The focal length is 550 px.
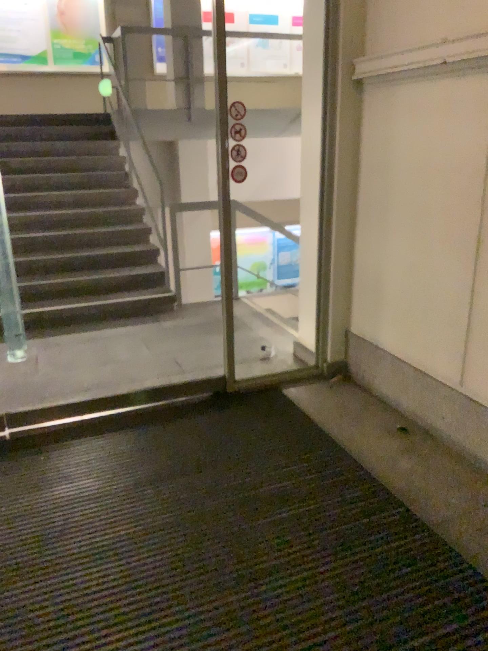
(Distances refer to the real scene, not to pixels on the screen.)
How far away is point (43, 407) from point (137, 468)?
0.84 m

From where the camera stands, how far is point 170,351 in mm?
4047

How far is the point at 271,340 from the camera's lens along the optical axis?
4172 millimetres

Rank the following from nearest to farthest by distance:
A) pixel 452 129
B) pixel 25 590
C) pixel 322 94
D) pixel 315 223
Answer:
pixel 25 590 < pixel 452 129 < pixel 322 94 < pixel 315 223

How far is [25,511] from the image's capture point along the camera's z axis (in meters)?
2.28

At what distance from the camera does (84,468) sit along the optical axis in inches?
101

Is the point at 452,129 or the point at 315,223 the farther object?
the point at 315,223

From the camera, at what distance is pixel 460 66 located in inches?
90.4

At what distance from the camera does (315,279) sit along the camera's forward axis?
3.41m

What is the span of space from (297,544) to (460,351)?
1176 mm

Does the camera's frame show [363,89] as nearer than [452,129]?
No

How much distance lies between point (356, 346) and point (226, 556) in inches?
69.0

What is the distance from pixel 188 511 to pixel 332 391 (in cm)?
136

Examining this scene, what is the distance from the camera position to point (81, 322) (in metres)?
4.74

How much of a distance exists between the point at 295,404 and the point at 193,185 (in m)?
2.59

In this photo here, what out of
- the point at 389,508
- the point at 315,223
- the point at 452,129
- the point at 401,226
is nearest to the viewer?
the point at 389,508

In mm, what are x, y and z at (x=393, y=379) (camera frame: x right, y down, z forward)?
(845, 339, 3053)

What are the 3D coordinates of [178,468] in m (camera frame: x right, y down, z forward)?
(-0.31, 0.70, 2.56)

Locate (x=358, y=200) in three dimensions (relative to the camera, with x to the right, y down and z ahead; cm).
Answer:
(67, -68, 316)

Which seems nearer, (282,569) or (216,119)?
(282,569)

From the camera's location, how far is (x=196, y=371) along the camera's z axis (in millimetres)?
3721

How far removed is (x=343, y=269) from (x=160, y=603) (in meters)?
2.15

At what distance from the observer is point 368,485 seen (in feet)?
7.85
